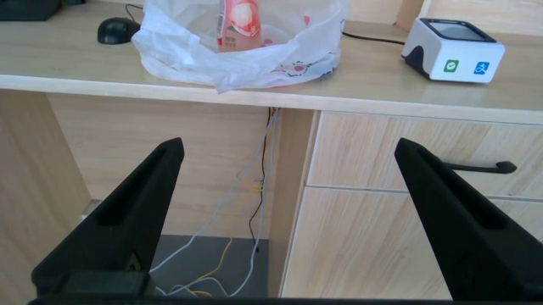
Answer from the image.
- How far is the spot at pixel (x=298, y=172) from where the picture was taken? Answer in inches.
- approximately 18.5 inches
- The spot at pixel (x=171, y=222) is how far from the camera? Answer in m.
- approximately 1.196 meters
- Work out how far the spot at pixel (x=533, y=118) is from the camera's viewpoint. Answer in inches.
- approximately 14.4 inches
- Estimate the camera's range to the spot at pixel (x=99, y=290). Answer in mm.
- approximately 61 millimeters
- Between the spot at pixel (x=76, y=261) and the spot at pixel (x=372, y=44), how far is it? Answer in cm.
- approximately 59.8 centimeters
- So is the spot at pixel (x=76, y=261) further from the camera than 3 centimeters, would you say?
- yes
